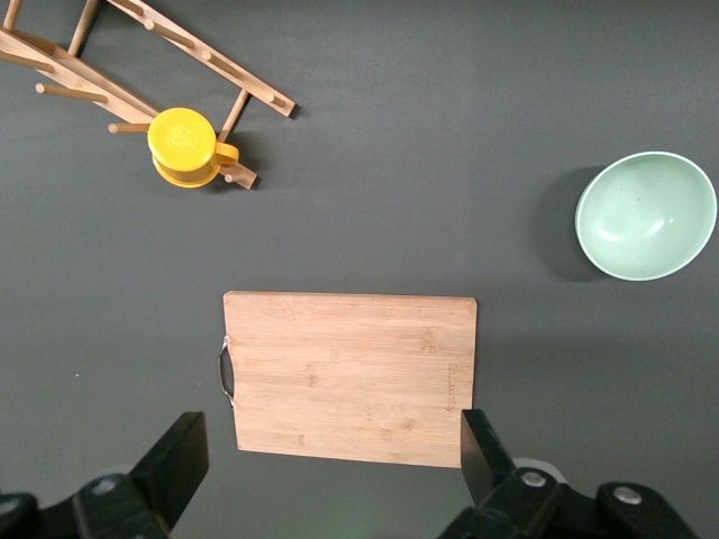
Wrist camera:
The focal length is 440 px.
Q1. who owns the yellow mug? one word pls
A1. Unknown

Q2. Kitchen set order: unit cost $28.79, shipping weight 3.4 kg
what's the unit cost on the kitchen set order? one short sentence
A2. The unit cost is $28.79.

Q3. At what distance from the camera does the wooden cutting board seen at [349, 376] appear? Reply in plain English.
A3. The wooden cutting board seen at [349, 376] is at a depth of 22.9in.

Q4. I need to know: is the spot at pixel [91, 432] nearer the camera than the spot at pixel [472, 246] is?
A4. no

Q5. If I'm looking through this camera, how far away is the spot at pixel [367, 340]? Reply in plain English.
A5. The spot at pixel [367, 340] has a depth from the camera of 22.2in.

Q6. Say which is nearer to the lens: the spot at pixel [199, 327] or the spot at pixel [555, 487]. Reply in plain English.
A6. Of the spot at pixel [199, 327] and the spot at pixel [555, 487], the lower depth value goes to the spot at pixel [555, 487].

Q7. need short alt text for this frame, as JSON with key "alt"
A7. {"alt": "Top-down view of a wooden cutting board, a pale green bowl and a yellow mug on a wooden rack, on a grey surface"}

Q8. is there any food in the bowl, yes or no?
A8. No, it's empty.

